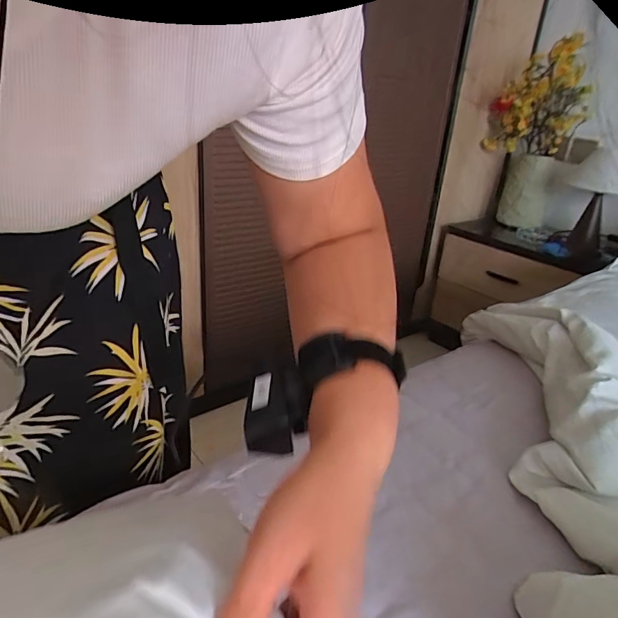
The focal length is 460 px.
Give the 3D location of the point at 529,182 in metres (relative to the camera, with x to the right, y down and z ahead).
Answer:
(0.792, -0.453, 1.651)

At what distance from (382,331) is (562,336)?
19.06 inches

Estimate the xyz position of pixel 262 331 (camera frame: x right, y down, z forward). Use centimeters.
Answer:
(-10.8, 5.3, 107.0)

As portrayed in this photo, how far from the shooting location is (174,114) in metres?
0.240

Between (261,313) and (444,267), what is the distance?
0.980 metres

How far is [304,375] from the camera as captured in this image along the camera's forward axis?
29.8 cm

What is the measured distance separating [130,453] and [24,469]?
10.4 centimetres

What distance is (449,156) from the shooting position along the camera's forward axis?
158.2 cm

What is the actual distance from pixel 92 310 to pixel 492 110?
5.363ft

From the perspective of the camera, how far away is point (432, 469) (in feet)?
1.638

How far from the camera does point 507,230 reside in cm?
167.3

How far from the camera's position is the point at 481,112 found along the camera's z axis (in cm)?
168.1

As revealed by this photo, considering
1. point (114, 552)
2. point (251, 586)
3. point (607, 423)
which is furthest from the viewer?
point (607, 423)

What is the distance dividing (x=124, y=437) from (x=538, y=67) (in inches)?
64.20

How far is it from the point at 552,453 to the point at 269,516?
1.254 feet

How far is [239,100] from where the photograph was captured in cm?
24.7

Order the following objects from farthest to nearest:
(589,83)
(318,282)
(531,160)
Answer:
(531,160), (589,83), (318,282)

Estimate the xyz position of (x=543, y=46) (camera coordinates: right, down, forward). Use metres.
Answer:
(0.770, -0.861, 1.509)

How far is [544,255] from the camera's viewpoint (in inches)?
58.92

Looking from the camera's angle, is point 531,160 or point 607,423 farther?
point 531,160

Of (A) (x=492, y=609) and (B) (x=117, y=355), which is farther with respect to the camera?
(B) (x=117, y=355)

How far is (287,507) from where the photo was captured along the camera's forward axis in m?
0.215
